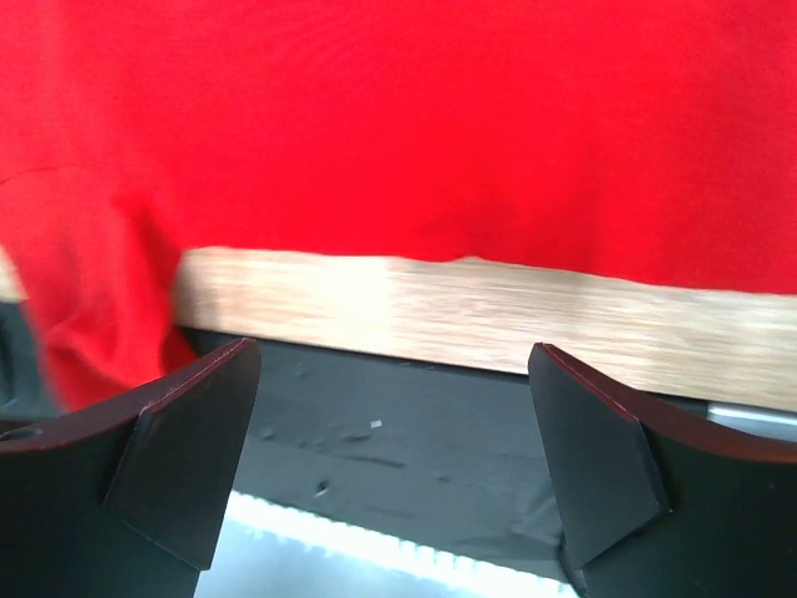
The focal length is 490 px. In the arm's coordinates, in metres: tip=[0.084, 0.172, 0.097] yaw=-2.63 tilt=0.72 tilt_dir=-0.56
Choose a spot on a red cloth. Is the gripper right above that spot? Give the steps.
Red cloth: pixel (610, 137)
Where the gripper would land: (466, 295)
Offset right in the image: about 0.055 m
Offset up in the image: about 0.069 m
Image right, in the arm's axes = (cos(yaw), sin(yaw)) = (cos(-2.63), sin(-2.63)) = (-0.872, -0.490)
Image up, in the arm's axes = (-sin(yaw), cos(yaw)) = (0.490, -0.872)
Move = offset right * image right + offset up * image up = 0.055 * (-0.872, -0.490) + 0.069 * (0.490, -0.872) = (-0.014, -0.087) m
Target = tip + move = (0.084, 0.172) + (-0.014, -0.087) = (0.070, 0.085) m
Distance to move = sqrt((-0.014)^2 + (-0.087)^2) = 0.088 m
Lined up (within 0.02 m)? 0.088 >= 0.02, so no
